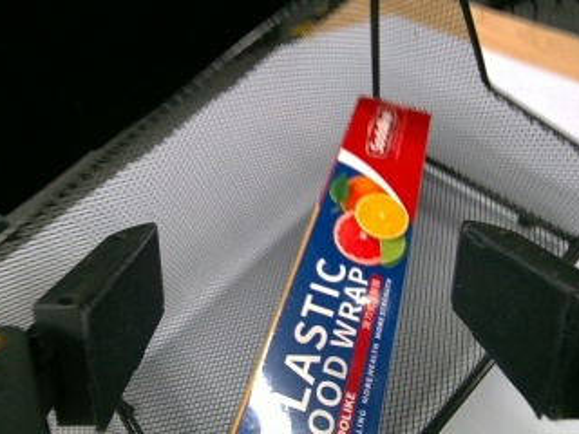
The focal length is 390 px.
Operator: Depth reading at the spot at (357, 169)? A rough figure will do. Write numbers in words.
Robot: Two hundred thirty-six millimetres.
Operator: Can you see whether the spot at (194, 141) or the spot at (286, 326) is farther from the camera?
Robot: The spot at (194, 141).
Operator: Depth estimate for the spot at (158, 364), please. A rough figure will do. Write numbers in words.
Robot: Two hundred eighty-five millimetres.
Operator: is the spot at (178, 386) further away than 120 millimetres from cam
Return a boolean.
Robot: True
Operator: Estimate how far from the lens the spot at (118, 317) is. A rough figure will do. Write numbers in words.
Robot: Seventy-one millimetres.
Operator: Depth of the spot at (541, 172) from the viewer? A rough figure will do. Write numbers in words.
Robot: Two hundred forty-three millimetres.
